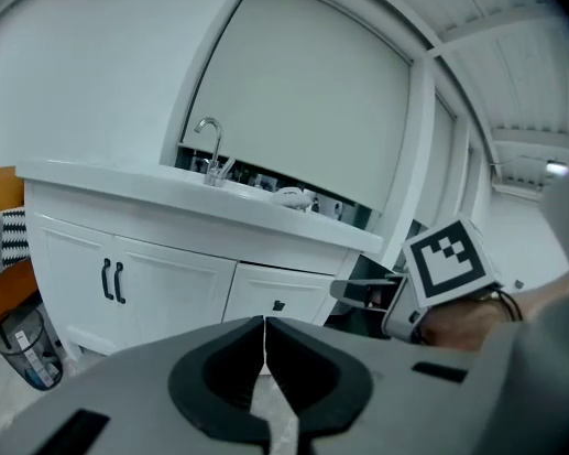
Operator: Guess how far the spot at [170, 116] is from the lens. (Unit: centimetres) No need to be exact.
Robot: 58
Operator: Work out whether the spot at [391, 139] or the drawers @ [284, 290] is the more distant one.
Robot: spot at [391, 139]
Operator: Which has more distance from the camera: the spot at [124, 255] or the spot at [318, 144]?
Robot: spot at [318, 144]
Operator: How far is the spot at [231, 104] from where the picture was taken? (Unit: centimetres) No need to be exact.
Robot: 82
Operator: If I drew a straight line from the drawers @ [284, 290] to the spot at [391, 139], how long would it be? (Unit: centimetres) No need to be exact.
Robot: 151
